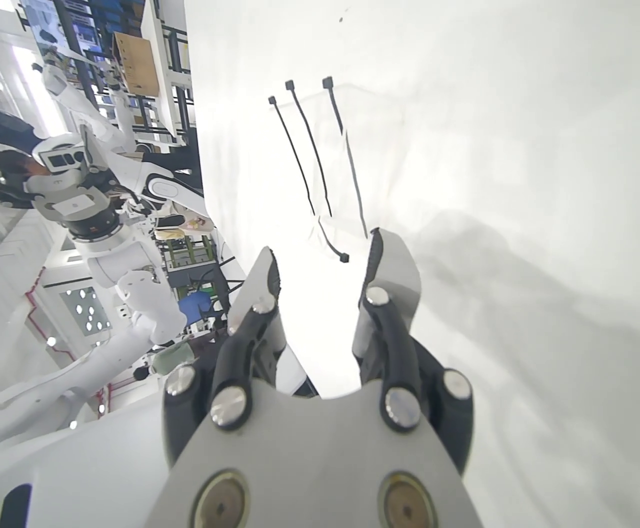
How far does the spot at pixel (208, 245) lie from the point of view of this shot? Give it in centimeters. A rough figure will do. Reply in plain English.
Relative to the camera, the spot at pixel (208, 245) sits at a depth of 407 centimeters.
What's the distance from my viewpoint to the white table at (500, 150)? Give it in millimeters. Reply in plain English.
The white table at (500, 150) lies at roughly 100 millimeters from the camera.
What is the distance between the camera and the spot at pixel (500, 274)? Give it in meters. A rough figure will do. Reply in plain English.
Seen from the camera, the spot at pixel (500, 274) lies at a depth of 0.11 meters.
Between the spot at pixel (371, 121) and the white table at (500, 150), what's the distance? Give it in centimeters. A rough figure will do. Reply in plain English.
Measured in 3D, the distance from the spot at pixel (371, 121) to the white table at (500, 150) is 8 centimeters.
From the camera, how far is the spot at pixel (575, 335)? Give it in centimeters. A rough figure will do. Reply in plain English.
In camera coordinates, the spot at pixel (575, 335) has a depth of 9 centimeters.
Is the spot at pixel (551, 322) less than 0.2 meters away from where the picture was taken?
Yes.
